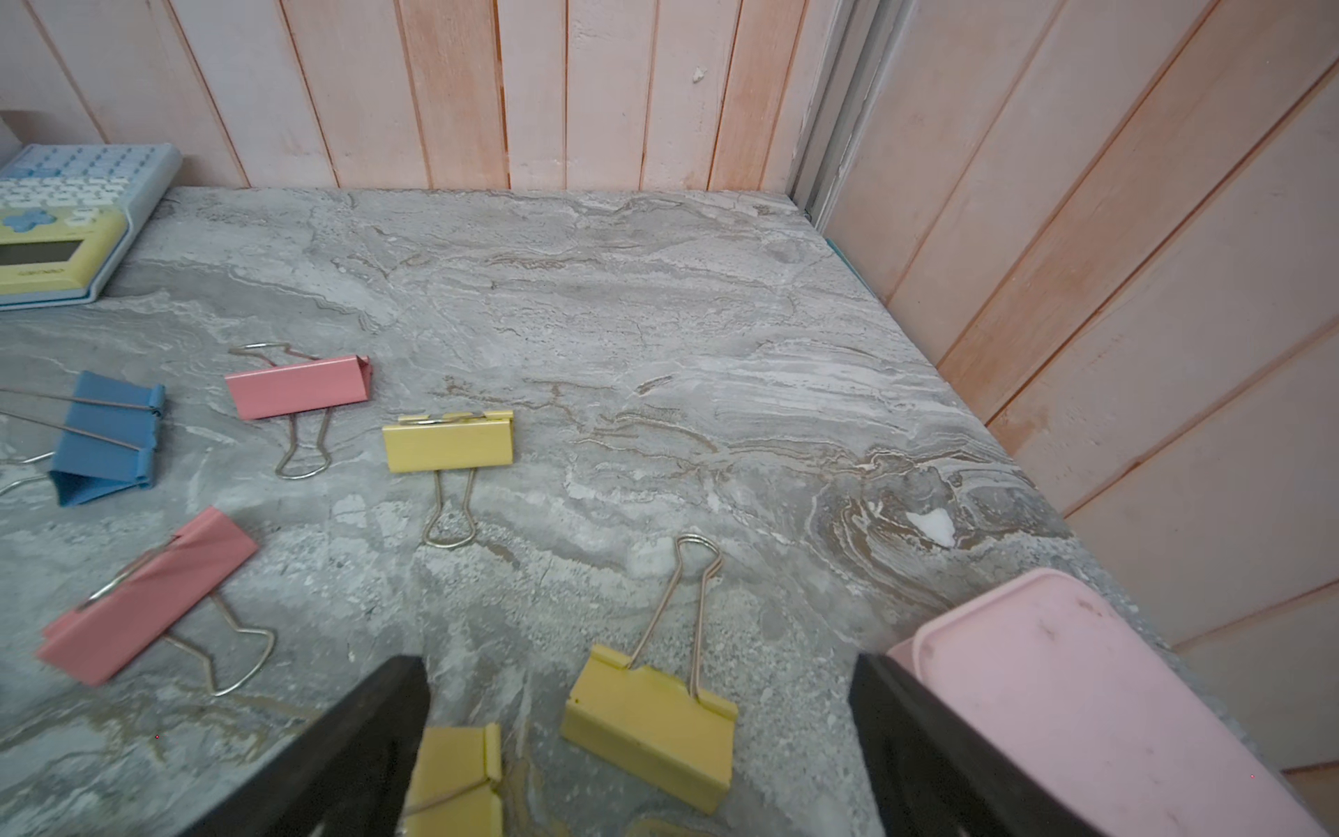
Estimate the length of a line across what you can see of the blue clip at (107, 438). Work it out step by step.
Physical size ~ 5.0 cm
Opposite edges: (97, 497), (119, 380)
Size in pixels = sqrt((119 - 97)**2 + (497 - 380)**2) = 119 px
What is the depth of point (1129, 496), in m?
0.24
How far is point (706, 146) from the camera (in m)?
0.41
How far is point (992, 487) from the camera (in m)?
0.24
